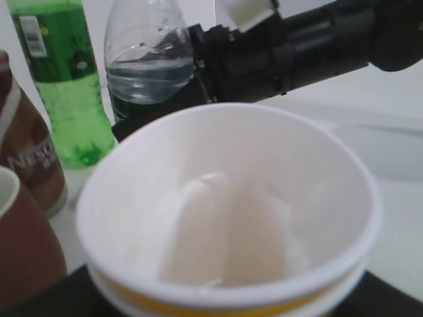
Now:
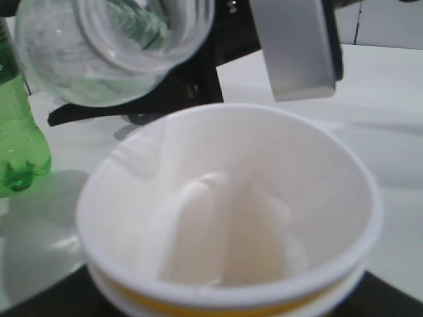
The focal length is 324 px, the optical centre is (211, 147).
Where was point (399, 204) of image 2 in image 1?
[410, 196]
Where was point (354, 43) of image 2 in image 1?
hidden
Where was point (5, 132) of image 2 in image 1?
[83, 116]
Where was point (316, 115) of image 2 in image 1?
[343, 119]
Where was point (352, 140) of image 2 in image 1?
[374, 142]
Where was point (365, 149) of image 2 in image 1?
[386, 150]
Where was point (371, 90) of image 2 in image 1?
[399, 100]
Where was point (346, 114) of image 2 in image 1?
[372, 120]
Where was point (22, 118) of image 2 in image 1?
[96, 106]
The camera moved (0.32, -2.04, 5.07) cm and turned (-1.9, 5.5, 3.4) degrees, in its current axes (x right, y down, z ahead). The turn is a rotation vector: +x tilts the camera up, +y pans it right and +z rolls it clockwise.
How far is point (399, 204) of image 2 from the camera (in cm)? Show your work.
Match in image 1: (410, 196)
Lens distortion: small
With the camera's turn undone = (410, 196) rotated by (1.9, -5.5, -3.4) degrees = (371, 172)
Disparity in y = 172 - 204 = -32 px
Pixels from centre = 172 - 147 = 25 px
Depth = (focal length × move down - pixels from centre × move ahead) / disparity = (324 × (-2.04) - 25 × 5.07) / (-32) = (-660.96 - 126.75) / (-32) = -787.71 / (-32) = 24.6 cm
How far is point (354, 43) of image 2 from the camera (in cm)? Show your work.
Match in image 1: hidden, so can't triangulate
Depth ≈ 64.7 cm
